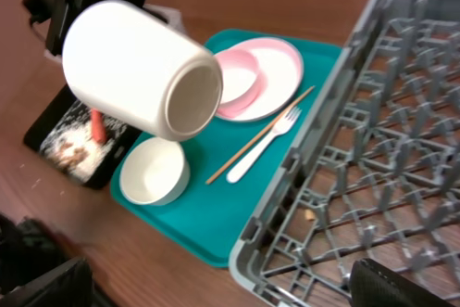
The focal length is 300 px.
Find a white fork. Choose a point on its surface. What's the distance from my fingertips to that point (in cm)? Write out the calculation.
Where the fingertips would meet: pixel (220, 273), depth ≈ 9.5 cm
White fork: pixel (284, 123), depth ≈ 48.6 cm
Forward = object depth - fingertip depth = 48.6 - 9.5 = 39.1 cm
Right of the fingertips ≈ 10.3 cm
Down from the fingertips ≈ -9.7 cm
Total distance = sqrt(forward^2 + right^2 + down^2) = sqrt(39.1^2 + 10.3^2 + (-9.7)^2) = 41.6 cm
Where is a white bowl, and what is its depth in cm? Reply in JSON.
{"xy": [155, 170], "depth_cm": 54.4}
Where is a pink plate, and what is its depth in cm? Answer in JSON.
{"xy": [278, 56], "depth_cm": 54.7}
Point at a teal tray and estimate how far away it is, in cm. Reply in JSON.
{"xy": [202, 220], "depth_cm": 46.8}
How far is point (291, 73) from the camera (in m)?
0.522
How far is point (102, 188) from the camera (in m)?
0.575
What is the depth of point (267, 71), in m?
0.547
